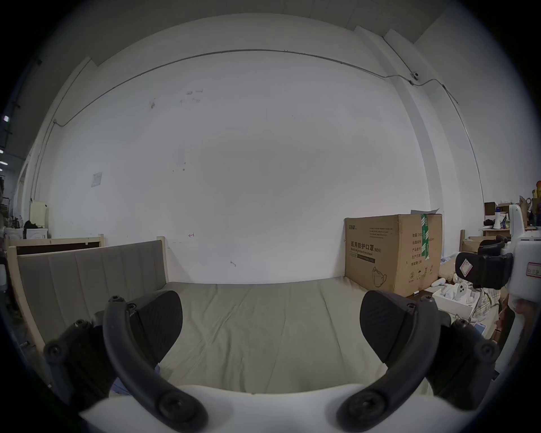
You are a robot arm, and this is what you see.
Operator: Along the viewing direction, how far away is the spot at pixel (x=277, y=258)? Answer in metres. Reply in plain English.
Robot: Seen from the camera, the spot at pixel (x=277, y=258) lies at a depth of 1.22 m.
Operator: Distance of the spot at pixel (x=264, y=357) from the lens? Answer in metres. Reply in plain English.
Robot: Seen from the camera, the spot at pixel (x=264, y=357) lies at a depth of 0.41 m.
Operator: In terms of depth, which comes first from the camera: the spot at pixel (x=398, y=279) or the spot at pixel (x=332, y=215)? Reply in plain English.
Robot: Of the spot at pixel (x=398, y=279) and the spot at pixel (x=332, y=215), the one in front from the camera's view is the spot at pixel (x=398, y=279).
Operator: Estimate depth: the spot at pixel (x=304, y=99). Answer in metres. Reply in plain English.
Robot: The distance from the camera to the spot at pixel (x=304, y=99) is 1.31 m.
Operator: What's the camera depth reading for the spot at pixel (x=288, y=122)? Answer in metres. Reply in plain English.
Robot: The range from the camera to the spot at pixel (x=288, y=122) is 1.28 m.
Operator: The spot at pixel (x=254, y=223) is how far from the camera? Answer in metres. Reply in plain English.
Robot: The spot at pixel (x=254, y=223) has a depth from the camera of 1.22 m.
